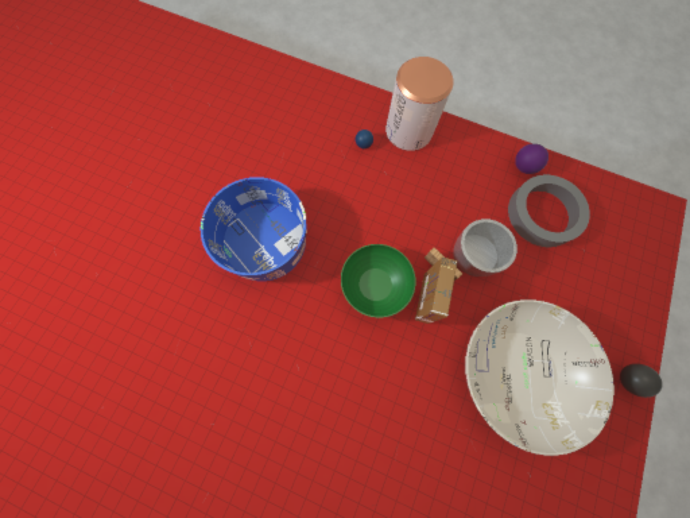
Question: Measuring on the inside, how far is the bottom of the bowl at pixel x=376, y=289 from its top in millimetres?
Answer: Approximately 31mm.

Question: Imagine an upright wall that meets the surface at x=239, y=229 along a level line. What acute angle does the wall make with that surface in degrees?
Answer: Approximately 90 degrees.

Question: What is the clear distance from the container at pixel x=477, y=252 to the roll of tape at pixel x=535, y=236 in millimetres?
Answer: Approximately 36mm.

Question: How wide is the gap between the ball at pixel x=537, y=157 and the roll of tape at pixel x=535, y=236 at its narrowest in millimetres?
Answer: Approximately 8mm.

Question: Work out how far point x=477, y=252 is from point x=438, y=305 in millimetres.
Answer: Approximately 150mm.

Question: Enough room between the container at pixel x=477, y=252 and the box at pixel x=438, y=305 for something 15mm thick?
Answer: Yep.

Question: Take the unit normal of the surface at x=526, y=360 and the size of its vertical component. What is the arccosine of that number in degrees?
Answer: Approximately 0 degrees.

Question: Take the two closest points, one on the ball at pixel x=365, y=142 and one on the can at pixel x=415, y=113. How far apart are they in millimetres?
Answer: Approximately 25mm.

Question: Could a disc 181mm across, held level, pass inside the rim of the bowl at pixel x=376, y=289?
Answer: Nope.

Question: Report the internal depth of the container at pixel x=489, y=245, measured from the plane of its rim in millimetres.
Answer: Approximately 41mm.

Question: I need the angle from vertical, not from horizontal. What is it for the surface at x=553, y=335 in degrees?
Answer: Approximately 46 degrees.

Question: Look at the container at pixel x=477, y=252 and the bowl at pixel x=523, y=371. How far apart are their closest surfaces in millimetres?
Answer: Approximately 42mm.

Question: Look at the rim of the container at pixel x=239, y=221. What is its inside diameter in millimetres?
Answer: Approximately 126mm.

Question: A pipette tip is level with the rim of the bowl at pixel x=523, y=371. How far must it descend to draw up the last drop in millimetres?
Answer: Approximately 44mm.

